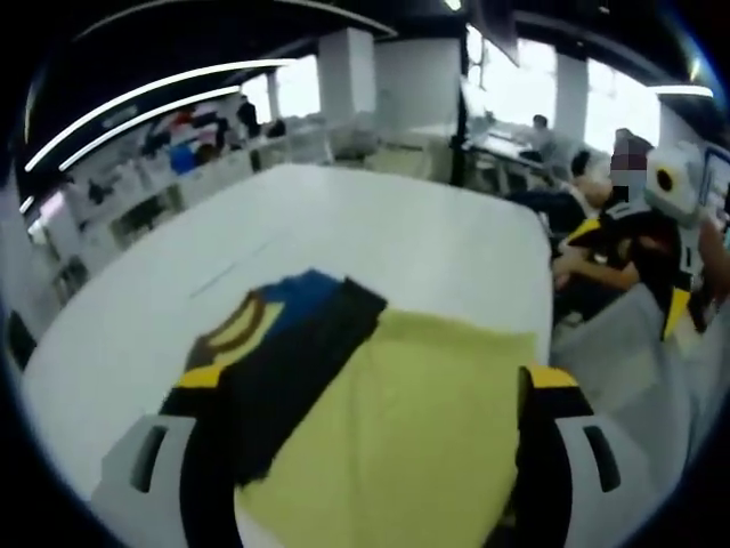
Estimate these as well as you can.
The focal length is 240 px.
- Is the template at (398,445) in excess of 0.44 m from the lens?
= no
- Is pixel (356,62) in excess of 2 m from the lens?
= yes
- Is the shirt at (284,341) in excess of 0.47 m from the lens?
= no
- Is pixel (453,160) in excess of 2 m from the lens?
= no
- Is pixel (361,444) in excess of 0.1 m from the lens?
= yes
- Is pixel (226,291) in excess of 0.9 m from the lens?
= no
